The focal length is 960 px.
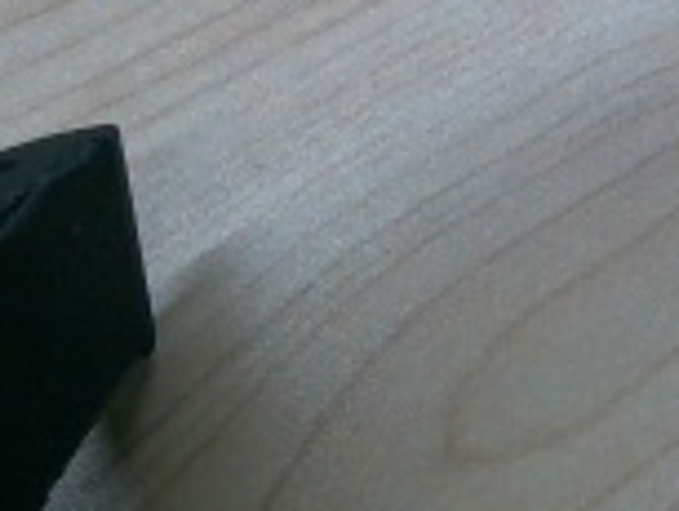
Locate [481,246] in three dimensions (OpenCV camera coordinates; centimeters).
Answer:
(1.5, -0.1, 9.8)

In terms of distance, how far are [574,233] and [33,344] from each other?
51 millimetres

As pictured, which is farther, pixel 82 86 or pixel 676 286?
pixel 82 86

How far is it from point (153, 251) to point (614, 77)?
0.05 m

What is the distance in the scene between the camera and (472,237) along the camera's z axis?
0.10m

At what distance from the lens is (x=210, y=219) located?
10.5 centimetres

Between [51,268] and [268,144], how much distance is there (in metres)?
0.03

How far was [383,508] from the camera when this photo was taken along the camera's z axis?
0.301 ft

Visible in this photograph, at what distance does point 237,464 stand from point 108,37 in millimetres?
50

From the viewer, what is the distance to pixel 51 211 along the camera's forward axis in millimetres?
77

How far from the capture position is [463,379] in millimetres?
94

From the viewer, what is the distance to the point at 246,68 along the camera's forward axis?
11.0 centimetres

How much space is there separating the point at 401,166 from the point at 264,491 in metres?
0.04

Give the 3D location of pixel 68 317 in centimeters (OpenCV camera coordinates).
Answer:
(-2.0, 0.5, 8.0)

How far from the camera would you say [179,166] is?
0.352 feet

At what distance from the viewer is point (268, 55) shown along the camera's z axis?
0.360 ft

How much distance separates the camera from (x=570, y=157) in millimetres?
99

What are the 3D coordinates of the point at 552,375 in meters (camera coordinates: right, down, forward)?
(0.021, 0.012, 0.092)

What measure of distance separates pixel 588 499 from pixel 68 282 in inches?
1.91
